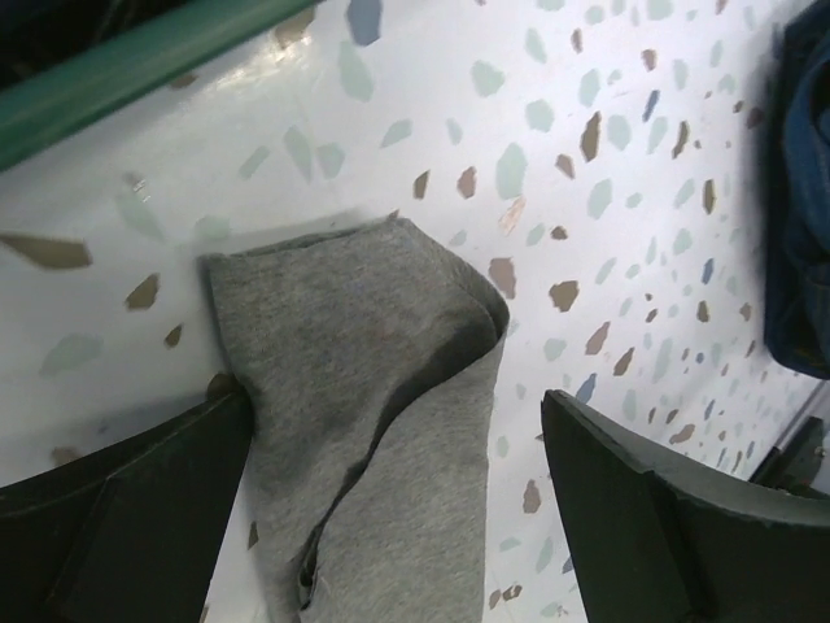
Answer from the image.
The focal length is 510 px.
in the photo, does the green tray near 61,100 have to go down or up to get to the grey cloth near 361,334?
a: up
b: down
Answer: b: down
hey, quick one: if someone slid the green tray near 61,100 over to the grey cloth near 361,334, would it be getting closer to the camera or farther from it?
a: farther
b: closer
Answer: a: farther
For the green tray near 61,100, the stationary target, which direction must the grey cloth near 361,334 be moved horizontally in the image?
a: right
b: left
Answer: b: left
